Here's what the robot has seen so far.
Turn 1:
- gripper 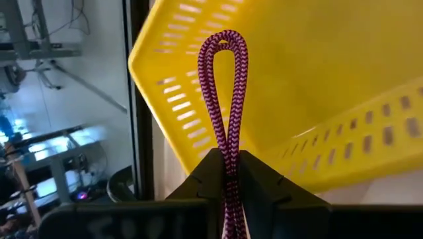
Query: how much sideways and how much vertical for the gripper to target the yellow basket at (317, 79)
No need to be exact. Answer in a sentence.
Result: The move is 2 inches to the right and 1 inch up.
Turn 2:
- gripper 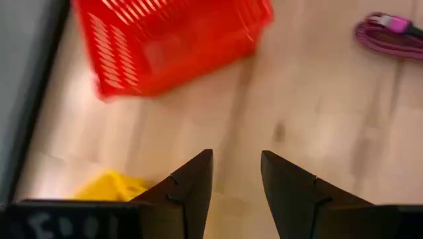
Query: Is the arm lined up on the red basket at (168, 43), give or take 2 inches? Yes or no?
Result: no
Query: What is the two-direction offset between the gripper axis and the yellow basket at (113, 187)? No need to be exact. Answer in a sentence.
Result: That's 4 inches to the left and 2 inches down.
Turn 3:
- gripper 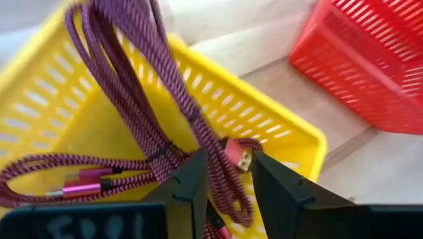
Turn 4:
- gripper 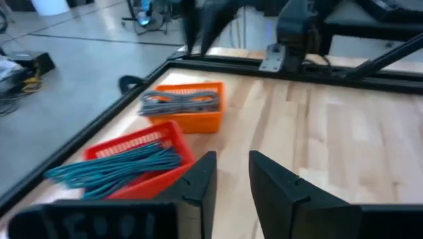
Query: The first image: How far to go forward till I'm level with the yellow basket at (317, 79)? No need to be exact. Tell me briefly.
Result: 1 inch from the fingertips.
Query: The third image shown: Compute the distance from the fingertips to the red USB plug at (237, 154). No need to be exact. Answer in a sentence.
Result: That's about 1 inch.
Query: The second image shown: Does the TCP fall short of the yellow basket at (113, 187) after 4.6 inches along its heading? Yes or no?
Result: no
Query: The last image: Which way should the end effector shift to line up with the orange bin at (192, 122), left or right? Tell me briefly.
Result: Left, I think.
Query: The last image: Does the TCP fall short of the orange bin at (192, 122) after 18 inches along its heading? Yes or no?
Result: no
